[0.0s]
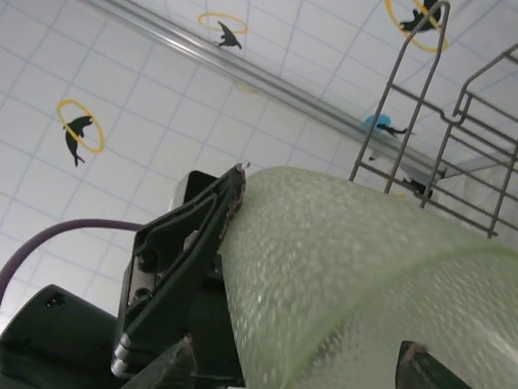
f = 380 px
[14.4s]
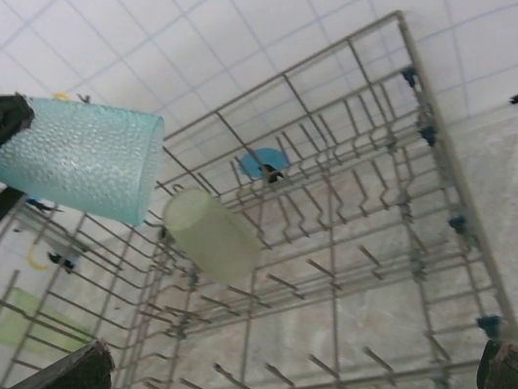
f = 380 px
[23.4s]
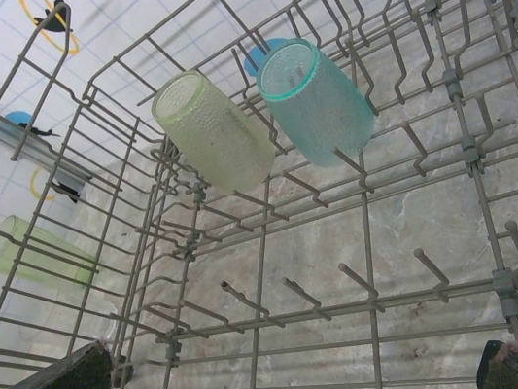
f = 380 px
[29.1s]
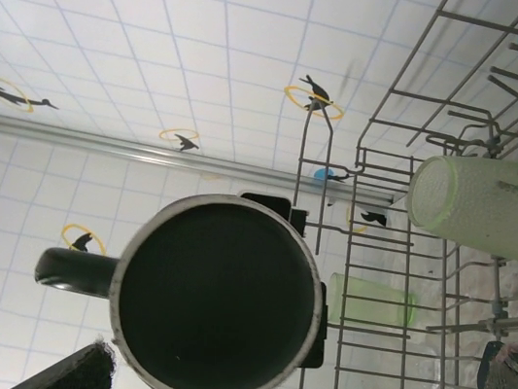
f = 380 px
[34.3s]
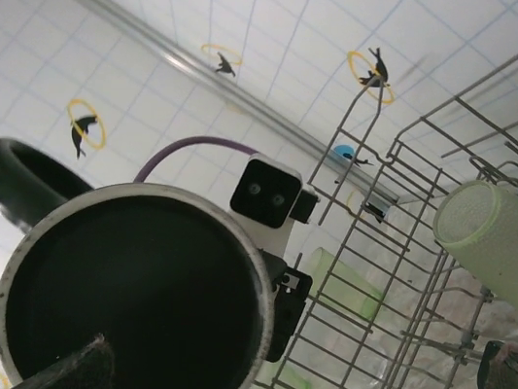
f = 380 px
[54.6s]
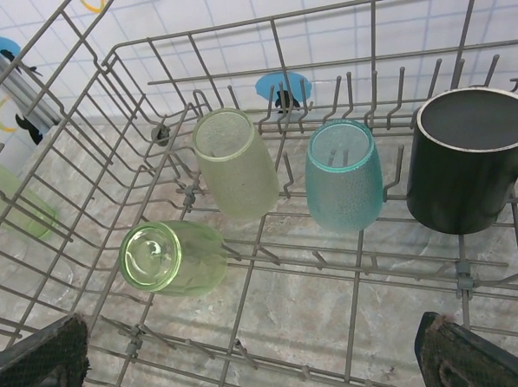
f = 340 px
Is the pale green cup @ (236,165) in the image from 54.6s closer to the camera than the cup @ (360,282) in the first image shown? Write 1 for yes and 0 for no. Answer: 0
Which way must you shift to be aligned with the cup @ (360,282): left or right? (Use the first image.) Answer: right
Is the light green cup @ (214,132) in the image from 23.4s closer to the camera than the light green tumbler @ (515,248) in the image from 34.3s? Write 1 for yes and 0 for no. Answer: 0
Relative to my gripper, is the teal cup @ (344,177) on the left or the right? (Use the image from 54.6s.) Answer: right
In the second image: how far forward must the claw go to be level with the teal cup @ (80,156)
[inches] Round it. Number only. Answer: 6
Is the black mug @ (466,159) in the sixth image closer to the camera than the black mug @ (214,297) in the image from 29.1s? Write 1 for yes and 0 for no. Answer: 0
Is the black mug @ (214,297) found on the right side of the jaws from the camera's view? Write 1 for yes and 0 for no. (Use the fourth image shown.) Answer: 0
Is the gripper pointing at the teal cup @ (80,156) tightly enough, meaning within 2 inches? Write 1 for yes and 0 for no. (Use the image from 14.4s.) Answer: 0
